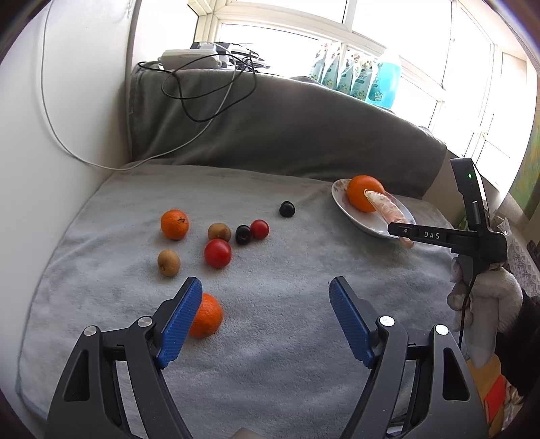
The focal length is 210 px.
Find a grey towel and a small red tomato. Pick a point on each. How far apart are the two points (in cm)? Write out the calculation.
Grey towel: at (280, 372), depth ≈ 14.3 cm
Small red tomato: at (218, 253), depth ≈ 21.5 cm
Gap across the image ≈ 11.3 cm
Depth gap = 21.5 - 14.3 = 7.2 cm
Straight-line distance = √(gap across the image² + depth gap²) = √(11.3² + 7.2²) = 13.4 cm
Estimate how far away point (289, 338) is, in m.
0.170
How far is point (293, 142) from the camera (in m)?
0.405
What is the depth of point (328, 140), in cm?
40.5
